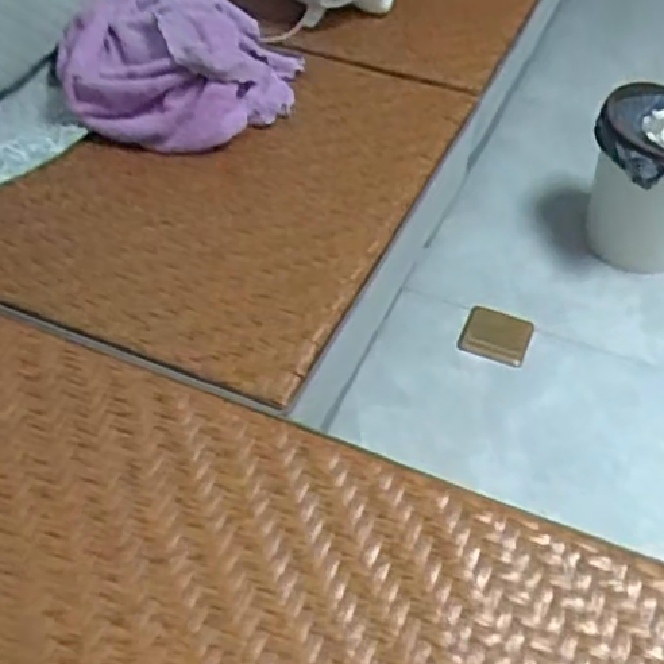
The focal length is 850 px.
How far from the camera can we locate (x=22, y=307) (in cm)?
94.2

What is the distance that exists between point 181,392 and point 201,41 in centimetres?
49.6

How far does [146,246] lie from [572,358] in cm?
81.1

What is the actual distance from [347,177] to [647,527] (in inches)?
27.73

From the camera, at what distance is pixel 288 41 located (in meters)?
1.333

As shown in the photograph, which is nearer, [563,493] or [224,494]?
[224,494]

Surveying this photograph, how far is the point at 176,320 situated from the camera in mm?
942

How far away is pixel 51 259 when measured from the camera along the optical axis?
3.287 ft

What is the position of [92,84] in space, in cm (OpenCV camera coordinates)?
(-31.4, -32.5, 111.8)

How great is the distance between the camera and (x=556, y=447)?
4.499ft

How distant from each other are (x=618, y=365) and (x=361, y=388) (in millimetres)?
472

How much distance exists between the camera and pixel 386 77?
130.6 cm

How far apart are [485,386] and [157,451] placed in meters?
0.765

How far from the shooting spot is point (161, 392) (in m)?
0.856

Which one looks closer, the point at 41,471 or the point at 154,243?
the point at 41,471

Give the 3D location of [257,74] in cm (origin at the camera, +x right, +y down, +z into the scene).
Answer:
(-10.5, -35.9, 118.9)

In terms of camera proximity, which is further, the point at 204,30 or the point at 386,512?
the point at 204,30

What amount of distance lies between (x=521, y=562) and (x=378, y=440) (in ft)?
1.934

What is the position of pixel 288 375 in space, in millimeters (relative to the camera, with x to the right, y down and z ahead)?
(-46, 46, 885)

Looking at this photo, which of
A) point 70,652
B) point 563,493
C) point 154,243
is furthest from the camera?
point 563,493

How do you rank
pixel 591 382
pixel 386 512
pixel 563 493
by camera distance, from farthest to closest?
1. pixel 591 382
2. pixel 563 493
3. pixel 386 512

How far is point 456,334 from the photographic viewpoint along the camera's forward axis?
1559 millimetres

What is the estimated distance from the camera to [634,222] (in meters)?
1.725
